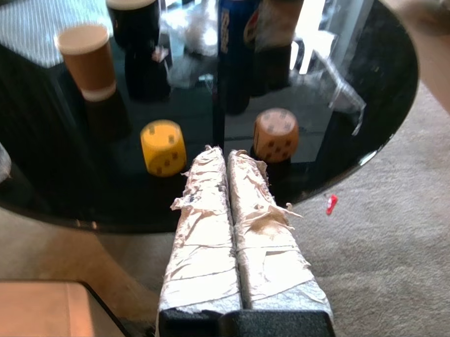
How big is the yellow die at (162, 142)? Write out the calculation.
Actual size ≈ 7.3 cm
Edges: (158, 120), (169, 176)
Apparent size = √((169 − 158)² + (176 − 120)²) = 57 px
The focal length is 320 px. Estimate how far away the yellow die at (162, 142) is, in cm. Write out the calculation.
Distance from the camera = focal length × actual size ÷ apparent size = 320 × 7.3 ÷ 57 = 41.0 cm
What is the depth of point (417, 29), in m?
1.42
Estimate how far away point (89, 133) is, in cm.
47.3
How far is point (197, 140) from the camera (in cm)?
45.7
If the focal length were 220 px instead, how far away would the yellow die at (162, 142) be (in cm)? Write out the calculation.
Distance from the camera = focal length × actual size ÷ apparent size = 220 × 7.3 ÷ 57 = 28.2 cm
